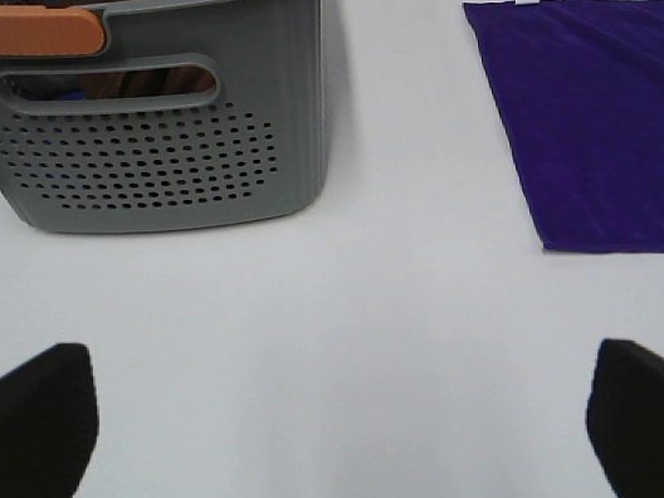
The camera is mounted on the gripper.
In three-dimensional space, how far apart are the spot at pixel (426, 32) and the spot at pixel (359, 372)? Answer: 37.2cm
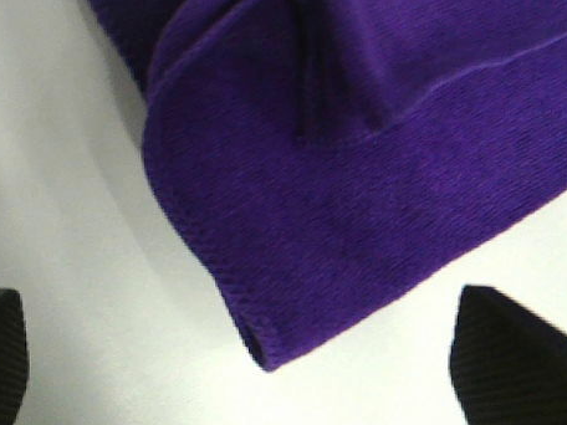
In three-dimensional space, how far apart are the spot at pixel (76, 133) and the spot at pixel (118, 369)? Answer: 6.7cm
